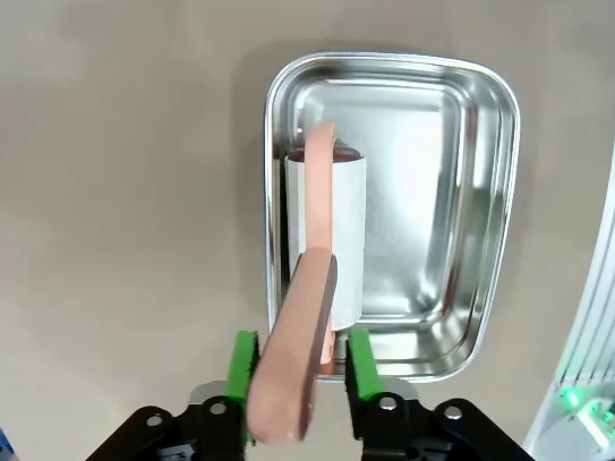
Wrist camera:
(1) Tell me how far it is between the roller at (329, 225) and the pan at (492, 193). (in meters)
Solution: About 0.097 m.
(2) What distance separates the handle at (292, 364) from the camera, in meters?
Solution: About 0.119 m.
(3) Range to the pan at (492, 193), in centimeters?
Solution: About 21.3 cm.
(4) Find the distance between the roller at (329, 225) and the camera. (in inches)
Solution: About 7.5 in.
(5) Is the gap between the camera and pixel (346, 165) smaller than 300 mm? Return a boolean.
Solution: True
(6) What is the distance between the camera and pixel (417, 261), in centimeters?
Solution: About 27.0 cm.
